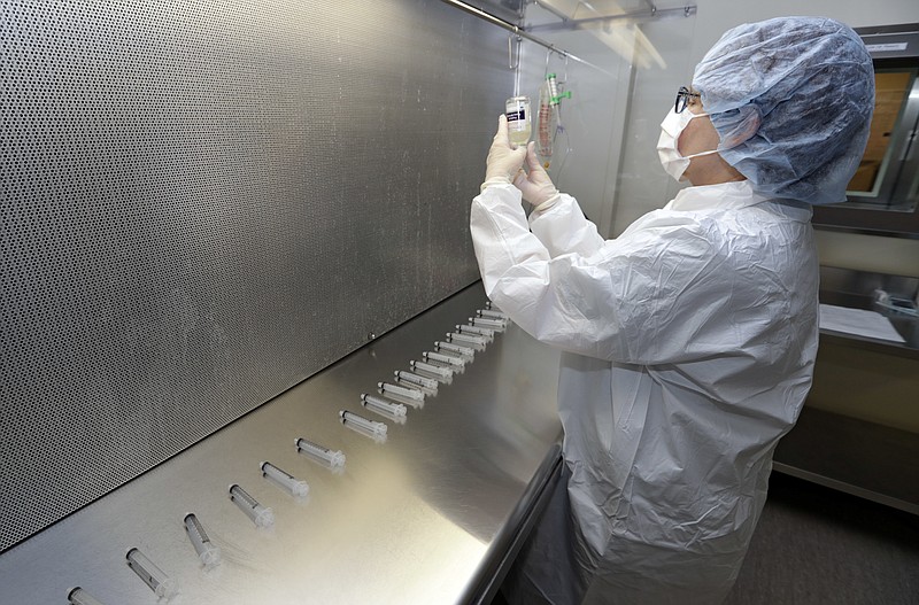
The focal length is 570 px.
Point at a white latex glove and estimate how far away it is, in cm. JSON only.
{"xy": [502, 157], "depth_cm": 106.3}
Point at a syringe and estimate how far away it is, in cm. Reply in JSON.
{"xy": [201, 542], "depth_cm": 75.4}
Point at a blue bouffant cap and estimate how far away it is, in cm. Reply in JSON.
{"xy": [789, 105], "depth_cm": 85.0}
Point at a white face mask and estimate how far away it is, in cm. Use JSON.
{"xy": [671, 140], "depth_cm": 101.8}
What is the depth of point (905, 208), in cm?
144.2
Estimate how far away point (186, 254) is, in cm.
87.3
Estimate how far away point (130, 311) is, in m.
0.81
